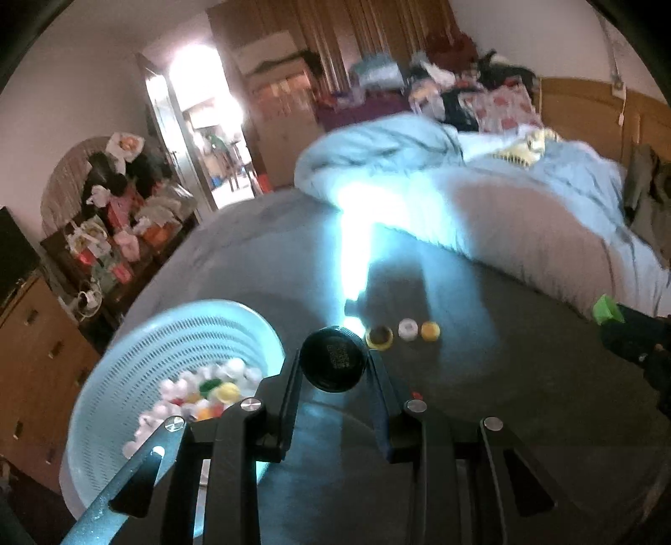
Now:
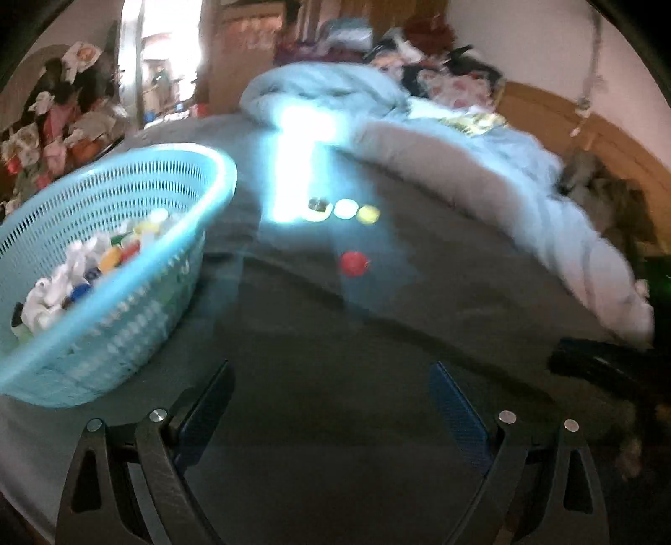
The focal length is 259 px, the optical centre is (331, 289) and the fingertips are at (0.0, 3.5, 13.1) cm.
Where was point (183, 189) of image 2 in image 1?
[248, 346]
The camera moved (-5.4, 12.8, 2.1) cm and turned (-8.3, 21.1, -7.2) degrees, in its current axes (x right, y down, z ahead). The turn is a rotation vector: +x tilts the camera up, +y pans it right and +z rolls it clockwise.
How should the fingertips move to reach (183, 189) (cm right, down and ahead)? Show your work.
Match in image 1: (248, 346)
Lens distortion: too large to triangulate
Depth by eye: about 25.0 cm
Right of the camera: about -17.2 cm
Down from the camera: about -11.7 cm
From the fingertips = (right, down, depth) - fingertips = (-17.2, -11.7, 25.0) - (0.0, 3.5, 13.1) = (-17.2, -15.2, 11.9) cm
Between the fingers? no
